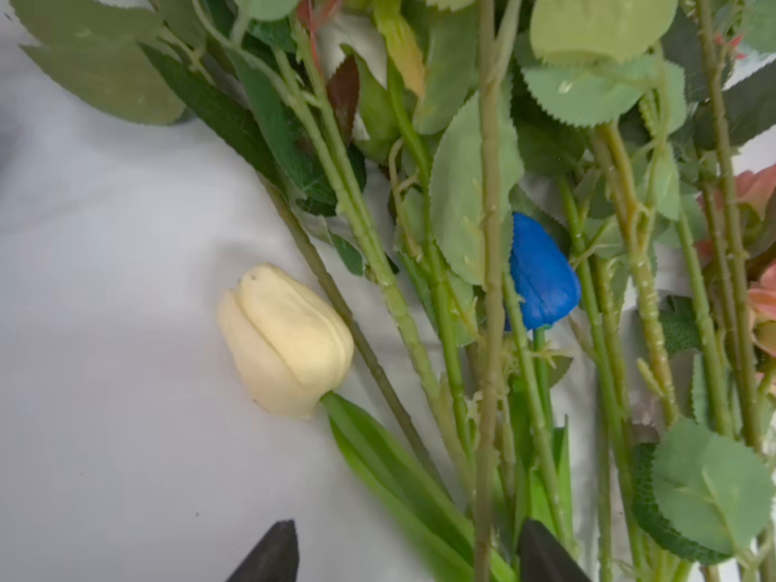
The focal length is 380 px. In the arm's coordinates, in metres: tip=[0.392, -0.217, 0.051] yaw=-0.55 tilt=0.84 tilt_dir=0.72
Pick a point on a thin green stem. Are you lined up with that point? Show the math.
Thin green stem: pixel (483, 516)
Spot straight below the gripper: (378, 526)
Error right in the picture ≈ 0.017 m
Error up in the picture ≈ 0.006 m
Picture right, in the arm's axes = (cos(yaw), sin(yaw)) = (cos(-0.55), sin(-0.55)) = (0.853, -0.523)
Picture up, in the arm's axes = (-sin(yaw), cos(yaw)) = (0.523, 0.853)
Move = error right * picture right + error up * picture up = 0.017 * (0.853, -0.523) + 0.006 * (0.523, 0.853) = (0.018, -0.004) m
Target = tip + move = (0.392, -0.217) + (0.018, -0.004) = (0.410, -0.221) m
Distance to move = sqrt(0.018^2 + (-0.004)^2) = 0.018 m
Lined up (within 0.02 m)? 0.018 < 0.02, so yes
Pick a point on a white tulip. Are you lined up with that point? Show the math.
White tulip: pixel (284, 343)
Spot straight below the gripper: (378, 526)
Error right in the picture ≈ -0.034 m
Error up in the picture ≈ 0.046 m
Picture right, in the arm's axes = (cos(yaw), sin(yaw)) = (cos(-0.55), sin(-0.55)) = (0.853, -0.523)
Picture up, in the arm's axes = (-sin(yaw), cos(yaw)) = (0.523, 0.853)
Move = error right * picture right + error up * picture up = -0.034 * (0.853, -0.523) + 0.046 * (0.523, 0.853) = (-0.005, 0.057) m
Target = tip + move = (0.392, -0.217) + (-0.005, 0.057) = (0.387, -0.160) m
Distance to move = sqrt((-0.005)^2 + 0.057^2) = 0.057 m
Lined up (within 0.02 m)? 0.057 >= 0.02, so no
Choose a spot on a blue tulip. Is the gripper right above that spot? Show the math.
Blue tulip: pixel (541, 281)
Spot straight below the gripper: (378, 526)
Error right in the picture ≈ 0.049 m
Error up in the picture ≈ 0.073 m
Picture right, in the arm's axes = (cos(yaw), sin(yaw)) = (cos(-0.55), sin(-0.55)) = (0.853, -0.523)
Picture up, in the arm's axes = (-sin(yaw), cos(yaw)) = (0.523, 0.853)
Move = error right * picture right + error up * picture up = 0.049 * (0.853, -0.523) + 0.073 * (0.523, 0.853) = (0.080, 0.037) m
Target = tip + move = (0.392, -0.217) + (0.080, 0.037) = (0.472, -0.180) m
Distance to move = sqrt(0.080^2 + 0.037^2) = 0.088 m
Lined up (within 0.02 m)? 0.088 >= 0.02, so no
